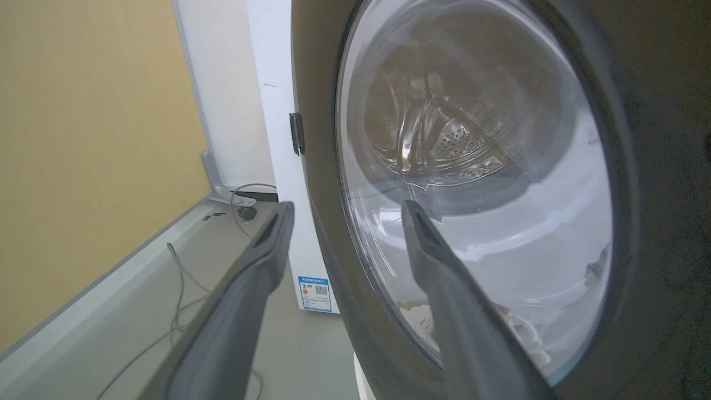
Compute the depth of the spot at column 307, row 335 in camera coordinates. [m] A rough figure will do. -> Close to 0.63 meters.
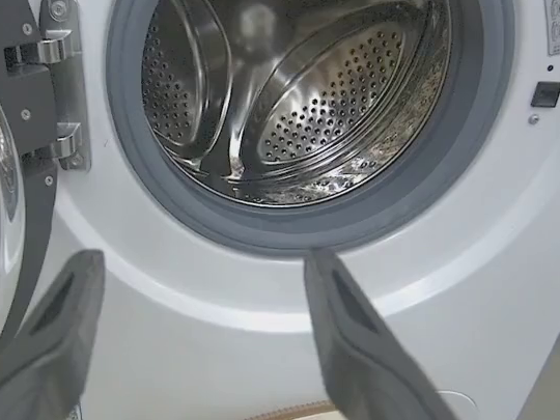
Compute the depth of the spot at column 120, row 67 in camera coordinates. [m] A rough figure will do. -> Close to 0.41 meters.
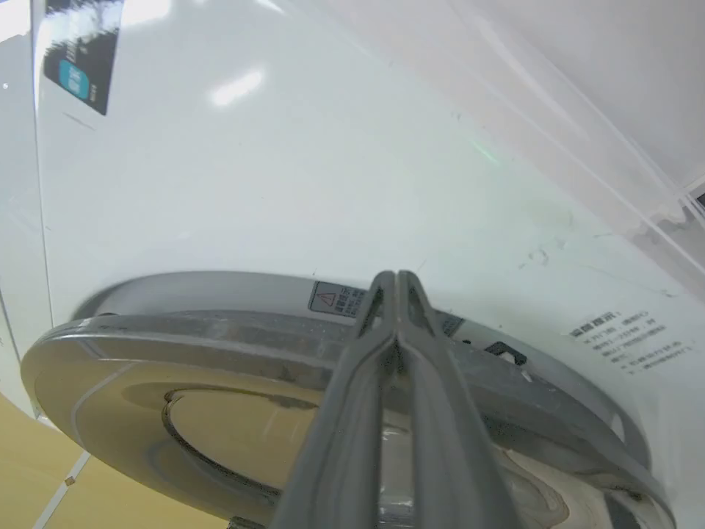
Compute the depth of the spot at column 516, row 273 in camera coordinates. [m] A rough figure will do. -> Close to 0.13 meters.
